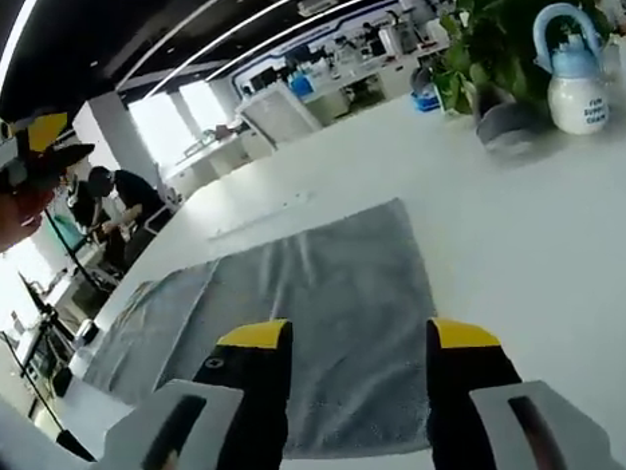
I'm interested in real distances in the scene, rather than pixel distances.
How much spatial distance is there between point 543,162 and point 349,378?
1.209ft

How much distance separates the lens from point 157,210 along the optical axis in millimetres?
2266

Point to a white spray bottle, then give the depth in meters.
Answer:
(573, 85), 0.226 meters

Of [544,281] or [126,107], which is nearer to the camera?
[544,281]

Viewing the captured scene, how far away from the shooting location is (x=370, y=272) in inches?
12.58

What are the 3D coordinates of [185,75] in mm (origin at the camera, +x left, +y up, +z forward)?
(3041, 3454, 5249)

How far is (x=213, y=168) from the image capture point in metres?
3.710

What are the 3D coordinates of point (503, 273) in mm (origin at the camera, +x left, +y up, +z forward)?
(-174, -42, 221)

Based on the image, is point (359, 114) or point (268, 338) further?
point (359, 114)

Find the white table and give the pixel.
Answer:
(603, 245)

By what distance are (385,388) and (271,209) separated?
0.483m

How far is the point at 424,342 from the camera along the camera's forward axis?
21.8 cm

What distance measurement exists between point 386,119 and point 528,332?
29.58 inches

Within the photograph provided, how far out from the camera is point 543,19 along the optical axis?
0.203 m

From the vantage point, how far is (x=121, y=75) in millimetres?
3514

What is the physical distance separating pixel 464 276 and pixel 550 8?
0.395m

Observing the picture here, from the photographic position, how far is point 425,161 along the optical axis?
1.511ft

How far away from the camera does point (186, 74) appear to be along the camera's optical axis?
5.249 metres

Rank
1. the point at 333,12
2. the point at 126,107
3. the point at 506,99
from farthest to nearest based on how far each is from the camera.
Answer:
the point at 333,12, the point at 126,107, the point at 506,99
